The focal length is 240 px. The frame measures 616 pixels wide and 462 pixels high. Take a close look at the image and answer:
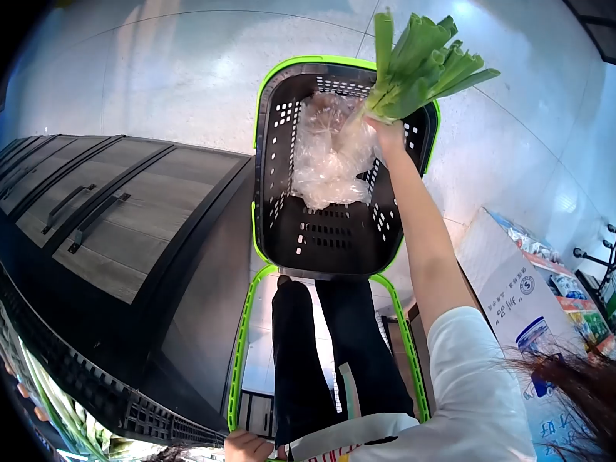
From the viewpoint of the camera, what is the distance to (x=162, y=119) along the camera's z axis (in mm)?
800

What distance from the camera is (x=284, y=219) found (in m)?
0.697

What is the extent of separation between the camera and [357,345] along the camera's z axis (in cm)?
51.6

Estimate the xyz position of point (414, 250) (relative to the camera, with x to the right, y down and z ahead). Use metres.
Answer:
(0.169, 0.032, 0.352)

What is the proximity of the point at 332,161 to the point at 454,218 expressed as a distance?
0.668 metres

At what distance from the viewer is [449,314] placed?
244 mm

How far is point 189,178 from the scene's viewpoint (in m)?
0.628

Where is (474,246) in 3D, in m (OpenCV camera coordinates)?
(0.758, 0.073, 0.888)

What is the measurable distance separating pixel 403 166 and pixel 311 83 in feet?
1.407

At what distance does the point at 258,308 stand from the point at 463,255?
48.19 inches

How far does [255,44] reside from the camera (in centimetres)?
62.6

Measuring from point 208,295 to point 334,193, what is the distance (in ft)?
1.563

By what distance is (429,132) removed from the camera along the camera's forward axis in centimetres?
40.9

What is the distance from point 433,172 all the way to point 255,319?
53.65 inches

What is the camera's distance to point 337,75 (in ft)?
1.250

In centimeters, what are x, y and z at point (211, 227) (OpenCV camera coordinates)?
(-23.0, -0.8, 52.9)

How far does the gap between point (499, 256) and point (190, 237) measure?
1.059 m

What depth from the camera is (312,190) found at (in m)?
0.731
